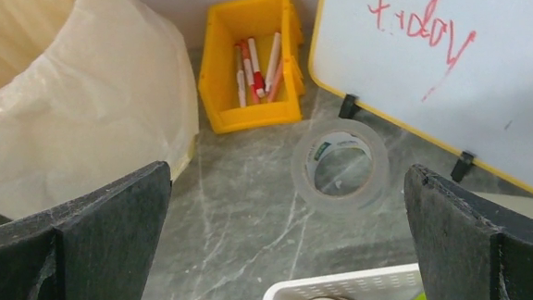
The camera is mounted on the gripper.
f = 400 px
If the bin liner were knocked straight sideways toward the farther of the photo's left and right edges, which edge would it head for, left or right?
(a) left
(b) right
b
Which way, left or right in the camera view, would the tape roll need to slide to close the horizontal gap with the bin liner?
(a) left
(b) right
a
